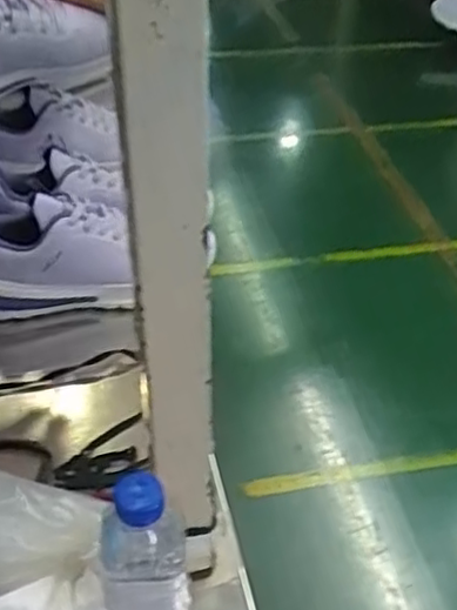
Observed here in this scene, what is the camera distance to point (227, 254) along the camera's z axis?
37.58 inches

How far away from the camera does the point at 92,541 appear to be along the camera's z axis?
1.891 feet

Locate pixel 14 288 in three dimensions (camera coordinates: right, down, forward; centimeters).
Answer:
(-22.4, -1.5, 82.5)

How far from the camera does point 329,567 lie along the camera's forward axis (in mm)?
635

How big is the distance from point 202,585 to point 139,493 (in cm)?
16.6

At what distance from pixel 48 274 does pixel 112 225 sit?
0.085 m

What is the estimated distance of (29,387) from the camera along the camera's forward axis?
2.525 ft

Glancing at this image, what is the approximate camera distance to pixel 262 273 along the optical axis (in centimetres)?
95.3

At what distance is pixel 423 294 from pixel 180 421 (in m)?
0.517

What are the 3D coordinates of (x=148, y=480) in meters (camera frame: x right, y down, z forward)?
(-0.051, 0.112, 0.484)

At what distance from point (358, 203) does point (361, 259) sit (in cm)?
42.7

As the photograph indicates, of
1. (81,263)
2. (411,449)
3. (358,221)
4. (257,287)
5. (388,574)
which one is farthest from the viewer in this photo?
(358,221)

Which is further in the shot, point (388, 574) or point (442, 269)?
point (442, 269)

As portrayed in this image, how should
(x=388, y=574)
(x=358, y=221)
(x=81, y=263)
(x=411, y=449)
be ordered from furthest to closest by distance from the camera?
(x=358, y=221) > (x=81, y=263) > (x=411, y=449) > (x=388, y=574)

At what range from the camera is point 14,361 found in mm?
856

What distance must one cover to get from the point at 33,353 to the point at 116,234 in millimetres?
160

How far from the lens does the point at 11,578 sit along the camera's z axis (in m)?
0.557

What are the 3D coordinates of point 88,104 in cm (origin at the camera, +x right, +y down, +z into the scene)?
(-17.5, -25.1, 101.2)

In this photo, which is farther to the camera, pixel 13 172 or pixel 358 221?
pixel 358 221

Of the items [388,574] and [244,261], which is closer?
[388,574]

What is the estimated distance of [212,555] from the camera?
59.4 centimetres

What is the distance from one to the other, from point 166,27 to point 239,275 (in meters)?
0.602

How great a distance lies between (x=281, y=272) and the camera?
3.157 feet
